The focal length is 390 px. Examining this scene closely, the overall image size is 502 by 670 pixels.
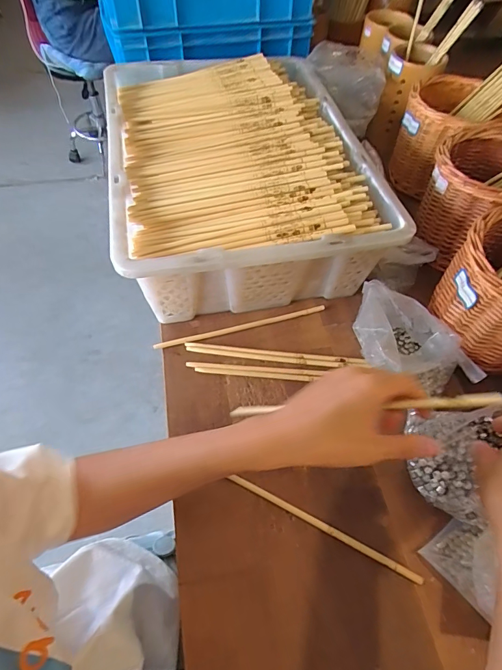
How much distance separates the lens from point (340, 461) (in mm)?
306

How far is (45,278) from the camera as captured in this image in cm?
164.9

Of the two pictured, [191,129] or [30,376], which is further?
[30,376]

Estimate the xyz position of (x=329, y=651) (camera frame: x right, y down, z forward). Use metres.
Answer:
(0.071, 0.288, 0.353)

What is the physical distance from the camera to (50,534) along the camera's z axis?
1.149 ft

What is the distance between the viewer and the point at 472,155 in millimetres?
611

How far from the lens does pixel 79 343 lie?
1.44m

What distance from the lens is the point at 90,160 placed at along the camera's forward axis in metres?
2.17

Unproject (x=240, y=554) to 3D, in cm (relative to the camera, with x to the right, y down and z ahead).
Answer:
(-1.0, 22.1, 39.2)

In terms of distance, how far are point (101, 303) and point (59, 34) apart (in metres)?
1.18

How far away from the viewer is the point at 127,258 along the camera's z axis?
41.3 cm

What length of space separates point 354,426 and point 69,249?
5.716 ft

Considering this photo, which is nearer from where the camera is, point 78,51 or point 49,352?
point 49,352

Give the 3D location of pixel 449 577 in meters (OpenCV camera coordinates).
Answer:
(0.196, 0.240, 0.384)

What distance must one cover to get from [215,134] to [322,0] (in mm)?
687

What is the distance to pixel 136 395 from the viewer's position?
4.465 ft

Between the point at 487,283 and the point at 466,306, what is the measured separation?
0.04 metres

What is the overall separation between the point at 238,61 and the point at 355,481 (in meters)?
0.70

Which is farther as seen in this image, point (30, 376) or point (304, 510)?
point (30, 376)

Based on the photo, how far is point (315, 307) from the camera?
570 millimetres

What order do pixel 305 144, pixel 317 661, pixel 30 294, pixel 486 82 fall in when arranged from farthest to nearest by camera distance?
pixel 30 294 > pixel 486 82 > pixel 305 144 > pixel 317 661

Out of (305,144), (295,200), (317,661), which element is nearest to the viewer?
(317,661)

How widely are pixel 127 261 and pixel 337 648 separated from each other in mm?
424
